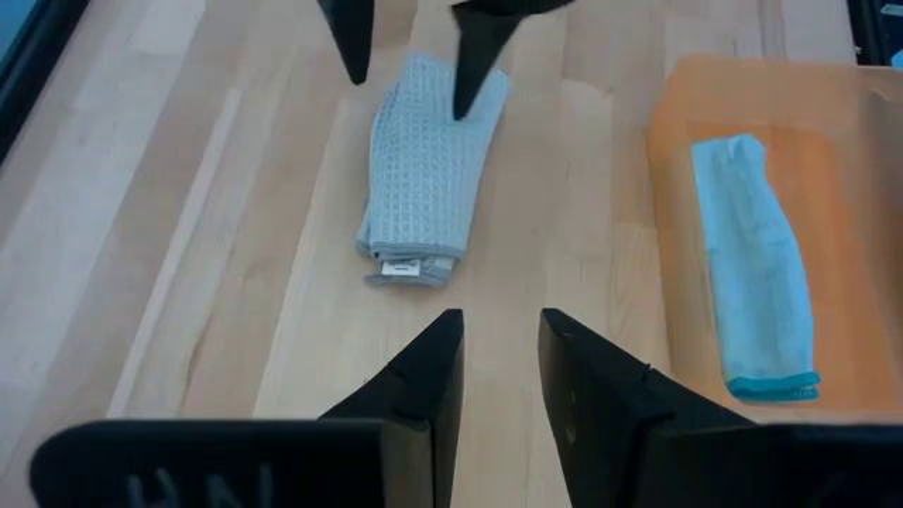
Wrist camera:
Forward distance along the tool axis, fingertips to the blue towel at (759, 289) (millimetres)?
198 millimetres
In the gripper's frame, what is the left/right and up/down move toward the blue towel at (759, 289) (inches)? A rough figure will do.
Right 8 inches / down 3 inches
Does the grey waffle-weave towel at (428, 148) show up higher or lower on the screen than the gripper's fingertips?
Higher
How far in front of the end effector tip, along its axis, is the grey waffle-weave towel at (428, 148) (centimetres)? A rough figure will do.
26 centimetres
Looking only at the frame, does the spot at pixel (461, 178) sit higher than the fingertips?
Yes
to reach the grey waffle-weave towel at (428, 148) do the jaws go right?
No
